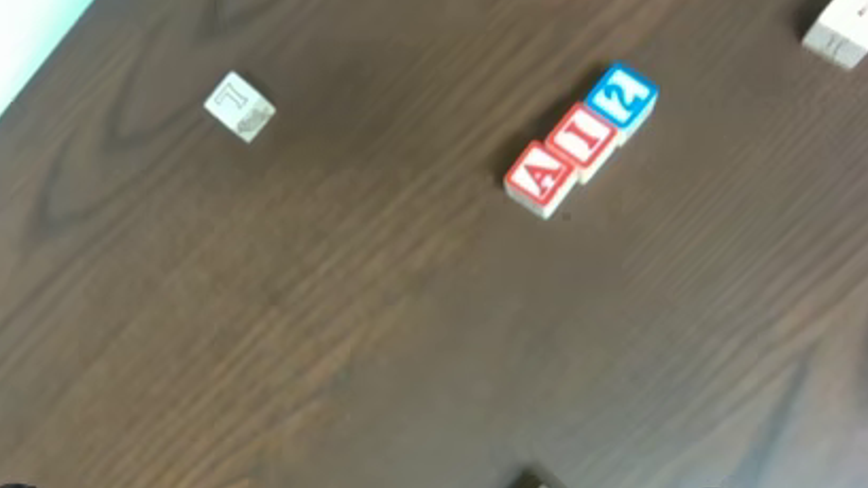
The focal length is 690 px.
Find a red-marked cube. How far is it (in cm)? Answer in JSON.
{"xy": [542, 177], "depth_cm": 39.0}
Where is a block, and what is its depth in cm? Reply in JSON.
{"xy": [866, 7], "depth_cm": 35.5}
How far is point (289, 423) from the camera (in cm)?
44.3
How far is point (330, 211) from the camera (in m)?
0.456
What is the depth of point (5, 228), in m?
0.529
